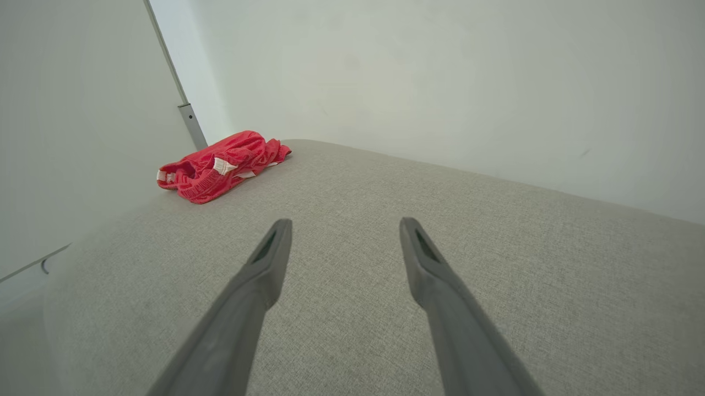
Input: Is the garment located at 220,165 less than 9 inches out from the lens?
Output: No.
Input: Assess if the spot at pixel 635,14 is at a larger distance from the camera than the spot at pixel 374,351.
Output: Yes.
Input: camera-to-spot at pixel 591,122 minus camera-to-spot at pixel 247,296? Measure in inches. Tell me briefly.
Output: The spot at pixel 591,122 is 12.6 inches farther back.
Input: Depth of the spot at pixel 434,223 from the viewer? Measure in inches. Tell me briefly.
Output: 10.7 inches from the camera.
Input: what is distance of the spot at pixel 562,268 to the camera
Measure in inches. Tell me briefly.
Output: It's 8.2 inches away.
